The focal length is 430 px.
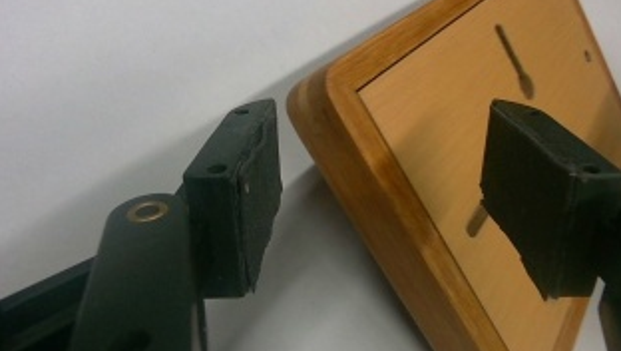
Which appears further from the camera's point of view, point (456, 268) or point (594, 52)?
point (594, 52)

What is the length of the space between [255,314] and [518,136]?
0.281 ft

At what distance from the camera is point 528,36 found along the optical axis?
16.2 cm

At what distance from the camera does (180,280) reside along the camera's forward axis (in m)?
0.061

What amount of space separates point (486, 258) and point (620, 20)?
31.9 cm

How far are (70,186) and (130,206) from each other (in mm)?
57

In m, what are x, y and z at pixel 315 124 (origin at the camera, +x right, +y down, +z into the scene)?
(0.001, -0.012, 0.098)

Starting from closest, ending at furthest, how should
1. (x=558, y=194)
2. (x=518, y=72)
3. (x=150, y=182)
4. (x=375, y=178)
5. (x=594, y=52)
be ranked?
(x=558, y=194) → (x=375, y=178) → (x=150, y=182) → (x=518, y=72) → (x=594, y=52)

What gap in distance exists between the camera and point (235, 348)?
0.121 m

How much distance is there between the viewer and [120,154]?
5.15 inches

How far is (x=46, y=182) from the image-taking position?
0.397ft

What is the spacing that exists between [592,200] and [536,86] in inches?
4.27

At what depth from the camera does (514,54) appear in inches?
5.99

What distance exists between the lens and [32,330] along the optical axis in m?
0.069

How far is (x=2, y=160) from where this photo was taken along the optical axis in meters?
0.119

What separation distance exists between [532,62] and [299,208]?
108 mm

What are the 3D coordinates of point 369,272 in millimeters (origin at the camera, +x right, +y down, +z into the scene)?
(20, 32, 145)

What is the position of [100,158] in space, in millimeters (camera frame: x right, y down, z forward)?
(-59, -5, 128)

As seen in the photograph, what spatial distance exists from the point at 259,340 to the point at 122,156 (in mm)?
65

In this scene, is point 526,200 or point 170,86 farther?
point 170,86

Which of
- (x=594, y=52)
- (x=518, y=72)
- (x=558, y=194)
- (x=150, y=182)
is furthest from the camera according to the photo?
(x=594, y=52)

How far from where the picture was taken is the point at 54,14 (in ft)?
0.460
